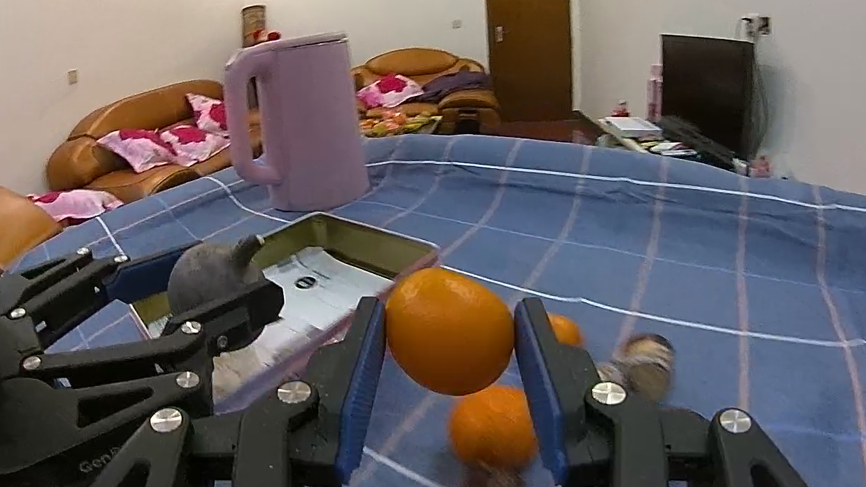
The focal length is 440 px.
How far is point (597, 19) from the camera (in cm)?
353.8
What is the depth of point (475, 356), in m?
0.106
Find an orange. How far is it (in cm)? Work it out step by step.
Position in the image: (447, 327)
Edges: (387, 303), (507, 363)
Apparent size = √((507 − 387)² + (363 − 303)²) = 134 px
Actual size ≈ 3.6 cm
Distance from the camera = focal length × actual size ÷ apparent size = 440 × 3.6 ÷ 134 = 11.8 cm
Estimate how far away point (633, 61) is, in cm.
282.1
